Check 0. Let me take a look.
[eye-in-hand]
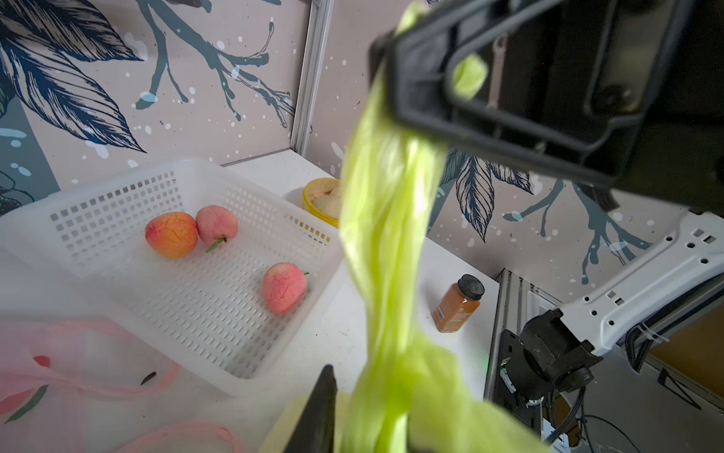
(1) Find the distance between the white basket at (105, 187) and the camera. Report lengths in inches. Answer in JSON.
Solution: {"estimate_in": 14.4}
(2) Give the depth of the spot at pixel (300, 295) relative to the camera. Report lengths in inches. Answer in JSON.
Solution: {"estimate_in": 16.0}
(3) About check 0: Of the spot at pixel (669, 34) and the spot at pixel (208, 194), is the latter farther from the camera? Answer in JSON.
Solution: {"estimate": true}
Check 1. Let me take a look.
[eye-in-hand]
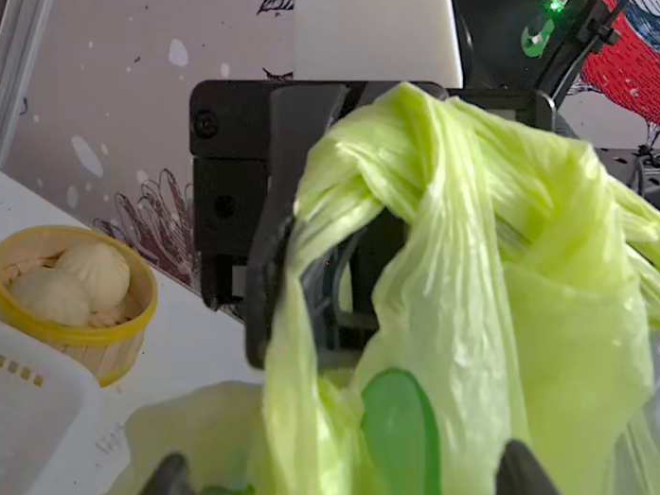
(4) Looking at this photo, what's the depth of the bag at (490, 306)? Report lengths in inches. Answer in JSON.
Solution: {"estimate_in": 4.5}
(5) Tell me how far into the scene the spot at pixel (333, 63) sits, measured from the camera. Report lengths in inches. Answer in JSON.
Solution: {"estimate_in": 6.7}
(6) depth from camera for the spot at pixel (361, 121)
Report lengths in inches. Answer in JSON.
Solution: {"estimate_in": 4.9}
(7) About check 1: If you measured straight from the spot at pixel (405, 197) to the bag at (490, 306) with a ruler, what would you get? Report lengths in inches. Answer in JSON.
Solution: {"estimate_in": 0.9}
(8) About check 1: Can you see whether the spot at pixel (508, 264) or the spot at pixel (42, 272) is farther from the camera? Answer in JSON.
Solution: {"estimate": "spot at pixel (42, 272)"}
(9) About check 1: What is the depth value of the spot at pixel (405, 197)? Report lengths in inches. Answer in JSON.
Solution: {"estimate_in": 4.7}
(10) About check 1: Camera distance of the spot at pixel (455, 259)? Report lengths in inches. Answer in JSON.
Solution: {"estimate_in": 4.5}
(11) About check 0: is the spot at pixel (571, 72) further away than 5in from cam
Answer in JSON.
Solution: {"estimate": false}
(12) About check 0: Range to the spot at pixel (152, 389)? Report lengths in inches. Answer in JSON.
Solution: {"estimate_in": 11.9}
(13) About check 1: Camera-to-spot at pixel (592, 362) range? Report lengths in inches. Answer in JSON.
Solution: {"estimate_in": 4.9}
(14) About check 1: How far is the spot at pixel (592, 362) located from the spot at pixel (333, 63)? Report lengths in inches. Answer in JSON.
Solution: {"estimate_in": 3.7}
